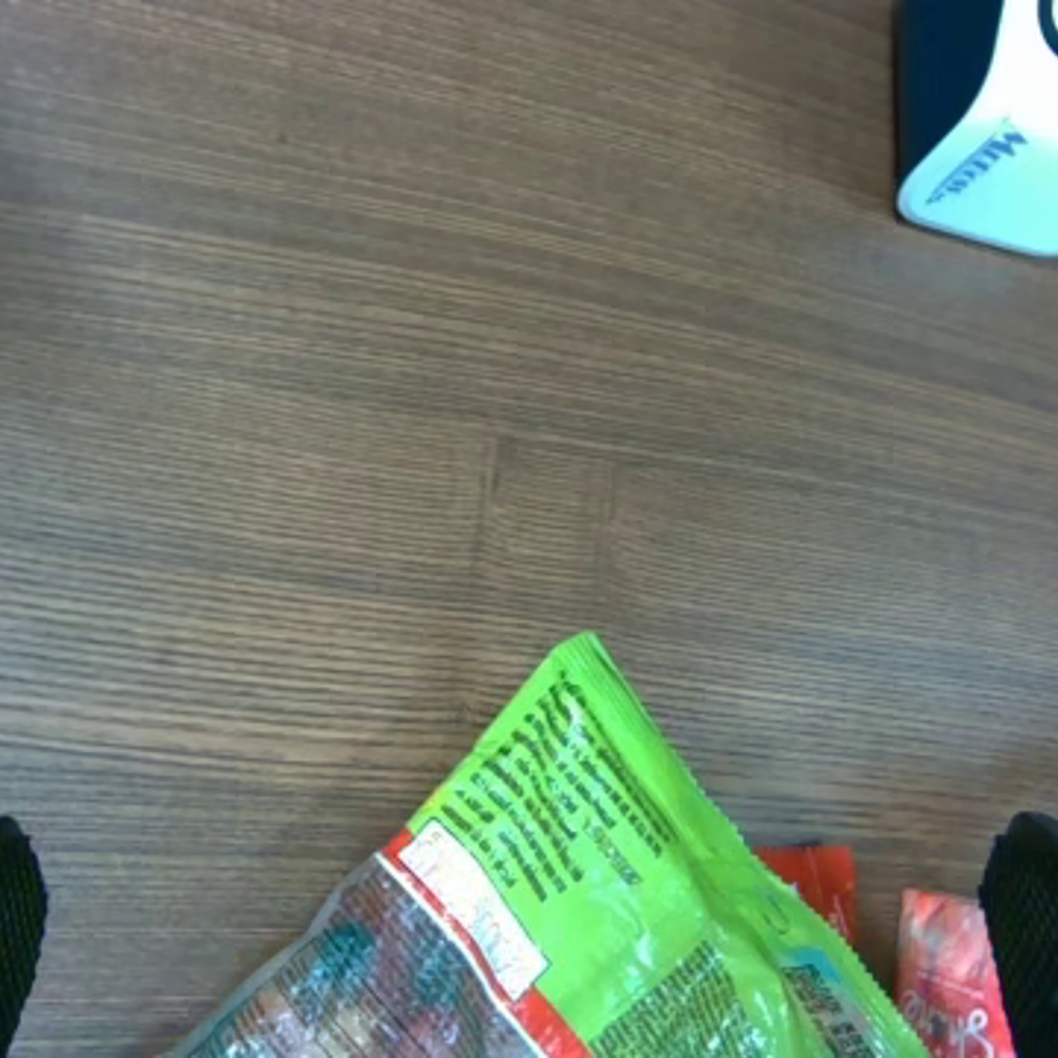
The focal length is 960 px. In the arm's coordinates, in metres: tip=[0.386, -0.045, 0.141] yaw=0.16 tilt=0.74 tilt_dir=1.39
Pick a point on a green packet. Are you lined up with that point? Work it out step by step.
Green packet: pixel (565, 924)
Where the gripper would land if lowered vertically: (331, 802)
Gap right in the image: about 0.053 m
Gap up in the image: about -0.027 m
Image right, in the arm's axes = (cos(yaw), sin(yaw)) = (cos(0.16), sin(0.16)) = (0.987, 0.159)
Image up, in the arm's axes = (-sin(yaw), cos(yaw)) = (-0.159, 0.987)
Move = gap right * image right + gap up * image up = 0.053 * (0.987, 0.159) + (-0.027) * (-0.159, 0.987) = (0.057, -0.018) m
Target = tip + move = (0.386, -0.045) + (0.057, -0.018) = (0.443, -0.063) m
Distance to move = sqrt(0.057^2 + (-0.018)^2) = 0.060 m
Lined up (within 0.02 m)? 0.060 >= 0.02, so no
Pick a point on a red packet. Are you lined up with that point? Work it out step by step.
Red packet: pixel (827, 880)
Where the gripper would land if lowered vertically: (331, 802)
Gap right in the image: about 0.139 m
Gap up in the image: about -0.021 m
Image right, in the arm's axes = (cos(yaw), sin(yaw)) = (cos(0.16), sin(0.16)) = (0.987, 0.159)
Image up, in the arm's axes = (-sin(yaw), cos(yaw)) = (-0.159, 0.987)
Move = gap right * image right + gap up * image up = 0.139 * (0.987, 0.159) + (-0.021) * (-0.159, 0.987) = (0.141, 0.001) m
Target = tip + move = (0.386, -0.045) + (0.141, 0.001) = (0.527, -0.044) m
Distance to move = sqrt(0.141^2 + 0.001^2) = 0.141 m
Lined up (within 0.02 m)? 0.141 >= 0.02, so no
